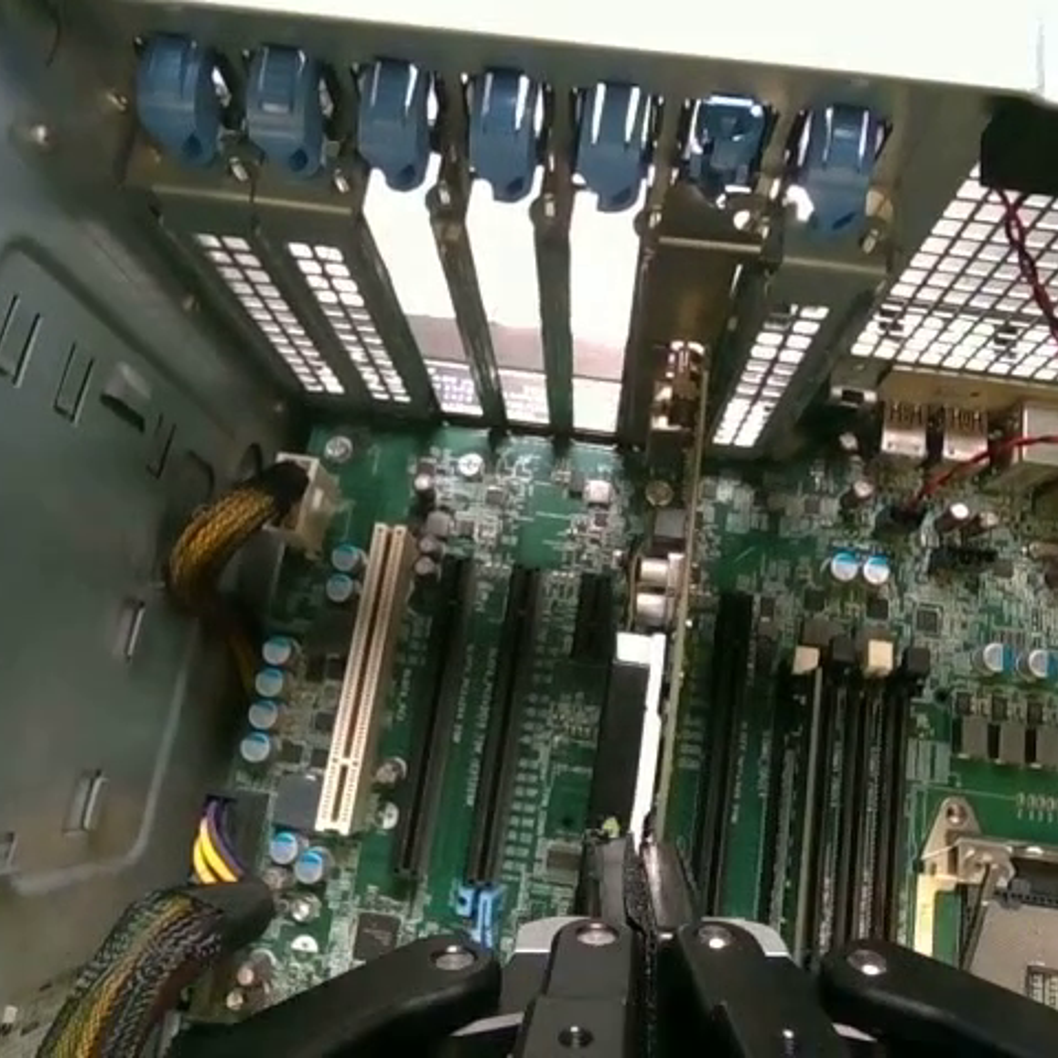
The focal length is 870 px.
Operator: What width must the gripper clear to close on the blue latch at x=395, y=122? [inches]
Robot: 0.5in
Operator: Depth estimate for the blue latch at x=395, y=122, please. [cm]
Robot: 15.4cm
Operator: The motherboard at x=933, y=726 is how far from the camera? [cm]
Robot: 24.8cm
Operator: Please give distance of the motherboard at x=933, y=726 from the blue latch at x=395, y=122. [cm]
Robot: 20.9cm
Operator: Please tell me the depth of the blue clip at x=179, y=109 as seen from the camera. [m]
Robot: 0.156m
